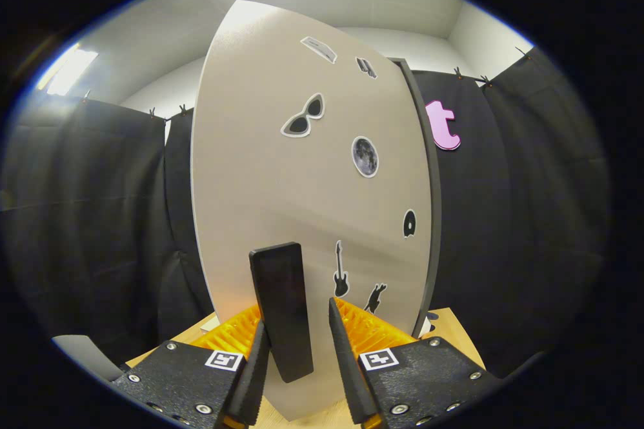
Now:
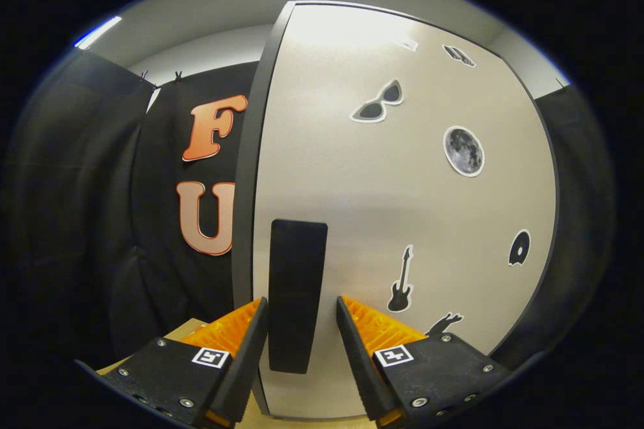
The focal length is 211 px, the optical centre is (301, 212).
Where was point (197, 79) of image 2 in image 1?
hidden
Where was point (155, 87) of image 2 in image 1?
[165, 120]
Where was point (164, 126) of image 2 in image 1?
[182, 153]
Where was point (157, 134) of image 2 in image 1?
[178, 160]
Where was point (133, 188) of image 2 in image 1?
[167, 207]
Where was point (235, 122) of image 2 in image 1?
hidden
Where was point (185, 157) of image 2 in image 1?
hidden
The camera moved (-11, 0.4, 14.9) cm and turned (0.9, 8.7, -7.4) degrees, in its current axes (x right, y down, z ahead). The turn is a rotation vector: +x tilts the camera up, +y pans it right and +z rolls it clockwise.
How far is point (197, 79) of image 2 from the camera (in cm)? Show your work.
In image 1: hidden, so can't triangulate
Estimated depth ≈ 70.6 cm
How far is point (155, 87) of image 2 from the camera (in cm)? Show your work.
In image 1: (165, 120)
Lens distortion: too large to triangulate
Estimated depth ≈ 73.1 cm
